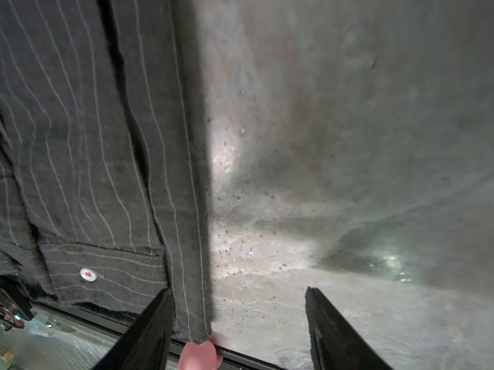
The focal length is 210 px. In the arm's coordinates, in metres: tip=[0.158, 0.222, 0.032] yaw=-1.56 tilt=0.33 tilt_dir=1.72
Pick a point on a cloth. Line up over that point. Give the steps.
Cloth: at (63, 172)
Spot straight below the gripper: (249, 253)
Gap right in the image ≈ -0.104 m
Gap up in the image ≈ 0.036 m
Image right, in the arm's axes = (cos(yaw), sin(yaw)) = (cos(-1.56), sin(-1.56)) = (0.011, -1.000)
Image up, in the arm's axes = (-sin(yaw), cos(yaw)) = (1.000, 0.011)
Move = gap right · image right + gap up · image up = -0.104 · (0.011, -1.000) + 0.036 · (1.000, 0.011) = (0.035, 0.104) m
Goal = tip + move = (0.158, 0.222) + (0.035, 0.104) = (0.193, 0.326) m
Distance to move = √(0.035² + 0.104²) = 0.110 m
Lined up to begin with (within 0.02 m)? 0.110 ≥ 0.02, so no
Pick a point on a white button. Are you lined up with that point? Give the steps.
White button: at (88, 274)
Spot straight below the gripper: (249, 253)
Gap right in the image ≈ -0.124 m
Gap up in the image ≈ -0.050 m
Image right, in the arm's axes = (cos(yaw), sin(yaw)) = (cos(-1.56), sin(-1.56)) = (0.011, -1.000)
Image up, in the arm's axes = (-sin(yaw), cos(yaw)) = (1.000, 0.011)
Move = gap right · image right + gap up · image up = -0.124 · (0.011, -1.000) + (-0.050) · (1.000, 0.011) = (-0.051, 0.123) m
Goal = tip + move = (0.158, 0.222) + (-0.051, 0.123) = (0.107, 0.345) m
Distance to move = √((-0.051)² + 0.123²) = 0.133 m
Lined up (within 0.02 m)? 0.133 ≥ 0.02, so no
